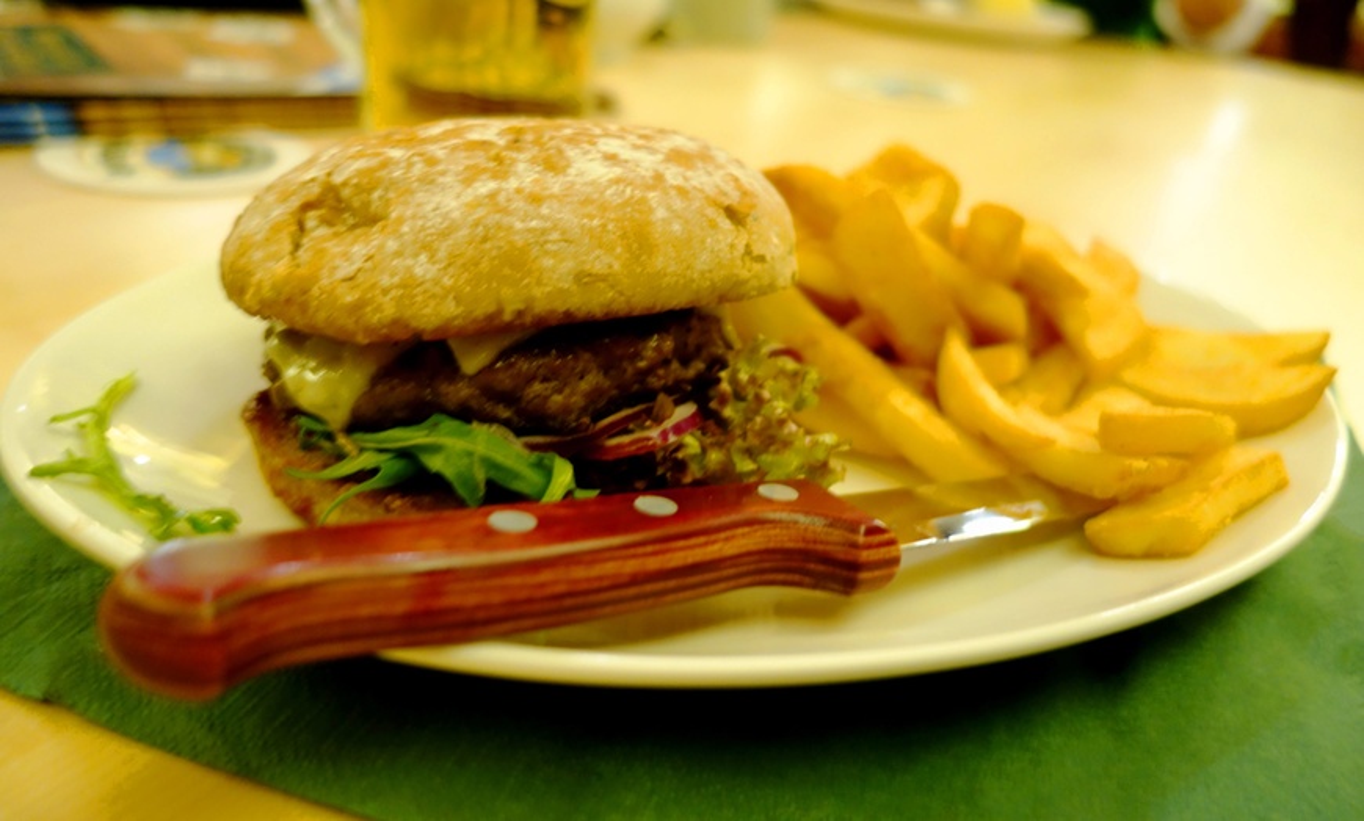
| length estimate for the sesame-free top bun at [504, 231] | 11.7 centimetres |
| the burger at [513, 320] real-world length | 11.6 centimetres |
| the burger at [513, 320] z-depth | 26.3 centimetres |
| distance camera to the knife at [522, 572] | 20.8 centimetres |
